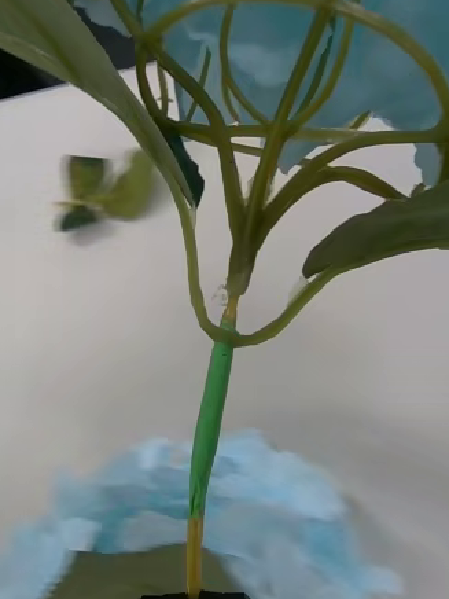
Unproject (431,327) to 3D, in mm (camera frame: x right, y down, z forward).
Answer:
(96, 13, 257)

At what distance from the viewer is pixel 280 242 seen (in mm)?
316

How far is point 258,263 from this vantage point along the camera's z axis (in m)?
0.319

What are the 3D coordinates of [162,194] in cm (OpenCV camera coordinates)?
(-4.2, -7.1, 37.2)

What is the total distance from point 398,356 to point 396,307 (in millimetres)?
25

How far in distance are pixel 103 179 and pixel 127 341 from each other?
0.124m

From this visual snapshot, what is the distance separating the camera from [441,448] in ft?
0.779

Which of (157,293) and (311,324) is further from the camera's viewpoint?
(157,293)

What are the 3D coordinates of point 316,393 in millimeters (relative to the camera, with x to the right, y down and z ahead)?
(46, 48, 275)

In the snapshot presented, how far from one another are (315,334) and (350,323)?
0.019 meters

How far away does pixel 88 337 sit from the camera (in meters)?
0.372

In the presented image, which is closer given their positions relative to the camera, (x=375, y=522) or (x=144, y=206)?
(x=375, y=522)

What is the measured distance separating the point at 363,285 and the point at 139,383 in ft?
0.485

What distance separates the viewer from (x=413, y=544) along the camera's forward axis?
229 millimetres

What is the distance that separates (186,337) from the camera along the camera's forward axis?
328 mm

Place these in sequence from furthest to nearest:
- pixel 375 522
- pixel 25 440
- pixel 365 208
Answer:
pixel 25 440 → pixel 365 208 → pixel 375 522

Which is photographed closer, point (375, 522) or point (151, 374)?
point (375, 522)

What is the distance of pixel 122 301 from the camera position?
0.366 meters

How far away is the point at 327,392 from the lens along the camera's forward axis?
10.71 inches

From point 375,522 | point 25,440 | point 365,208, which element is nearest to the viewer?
point 375,522

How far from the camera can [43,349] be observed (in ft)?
1.293

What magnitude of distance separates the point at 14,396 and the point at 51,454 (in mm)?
65

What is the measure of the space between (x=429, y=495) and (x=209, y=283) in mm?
168
